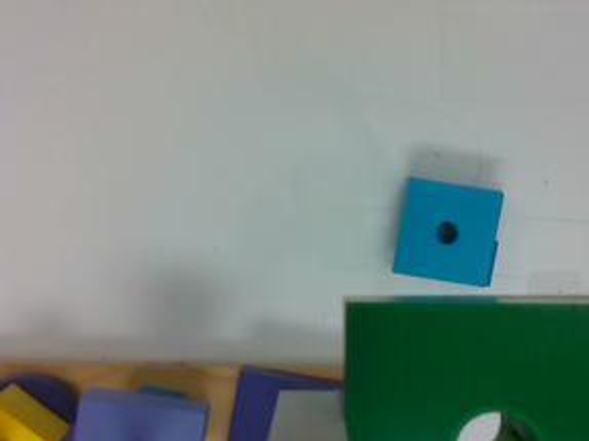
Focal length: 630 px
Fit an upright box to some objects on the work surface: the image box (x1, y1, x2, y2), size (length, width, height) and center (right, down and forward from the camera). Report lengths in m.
- blue square block: [392, 178, 503, 287], [0.070, 0.069, 0.026], [0.111, 0.009, 0.458] m

